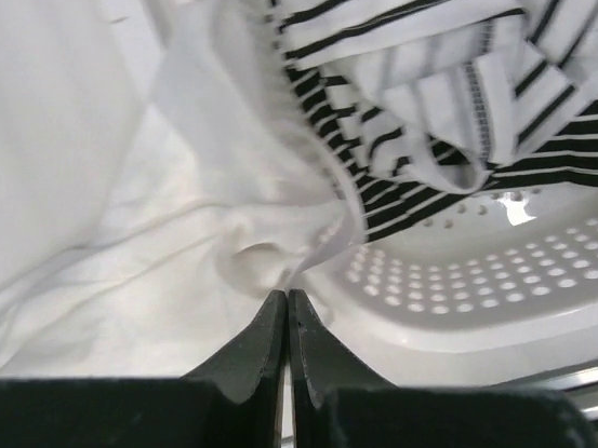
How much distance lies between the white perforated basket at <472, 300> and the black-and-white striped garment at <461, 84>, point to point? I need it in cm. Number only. 10.2
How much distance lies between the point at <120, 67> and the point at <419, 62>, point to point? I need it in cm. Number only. 21.1
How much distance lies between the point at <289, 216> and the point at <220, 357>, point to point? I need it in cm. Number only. 18.5
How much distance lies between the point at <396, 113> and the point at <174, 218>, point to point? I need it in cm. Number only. 17.5
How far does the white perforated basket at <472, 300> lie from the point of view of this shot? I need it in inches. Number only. 8.1
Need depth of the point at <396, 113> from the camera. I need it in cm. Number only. 21.4
